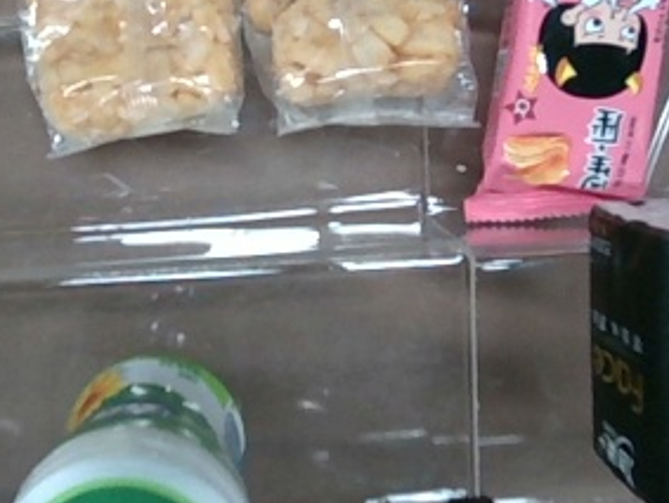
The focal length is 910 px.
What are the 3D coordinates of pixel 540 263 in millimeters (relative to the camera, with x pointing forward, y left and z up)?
(362, -78, -4)

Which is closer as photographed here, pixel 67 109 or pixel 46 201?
pixel 67 109

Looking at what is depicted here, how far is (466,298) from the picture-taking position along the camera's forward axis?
35.9cm

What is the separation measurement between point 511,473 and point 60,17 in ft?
0.799

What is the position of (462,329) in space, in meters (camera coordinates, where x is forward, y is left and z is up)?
(0.361, -0.048, -0.030)

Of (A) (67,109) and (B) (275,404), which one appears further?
(B) (275,404)

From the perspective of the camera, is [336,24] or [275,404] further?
[275,404]

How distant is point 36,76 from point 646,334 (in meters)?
0.203

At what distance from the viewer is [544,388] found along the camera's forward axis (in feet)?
1.210

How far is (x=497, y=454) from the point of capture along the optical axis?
1.214ft

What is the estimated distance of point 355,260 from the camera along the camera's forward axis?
13.89 inches

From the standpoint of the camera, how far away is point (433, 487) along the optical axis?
36.9 centimetres

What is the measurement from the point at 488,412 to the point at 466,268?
58mm

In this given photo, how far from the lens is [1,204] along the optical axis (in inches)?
13.31

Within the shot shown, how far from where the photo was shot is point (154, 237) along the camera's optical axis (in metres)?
0.344

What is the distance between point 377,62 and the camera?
0.946 ft
